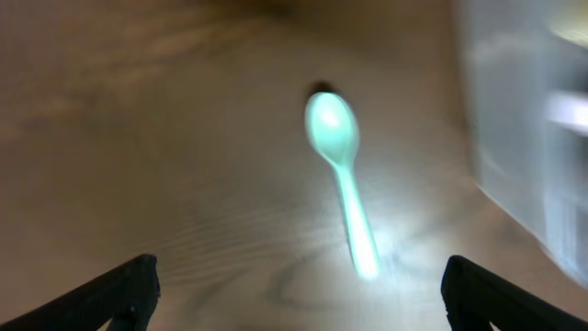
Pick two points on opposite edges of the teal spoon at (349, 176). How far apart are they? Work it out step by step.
True size ~ 15.4 cm
Edges: (318, 90), (379, 260)
Size in pixels = sqrt((379 - 318)**2 + (260 - 90)**2) = 181 px
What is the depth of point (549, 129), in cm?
22.7
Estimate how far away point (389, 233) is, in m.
0.25
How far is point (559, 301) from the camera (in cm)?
26.7
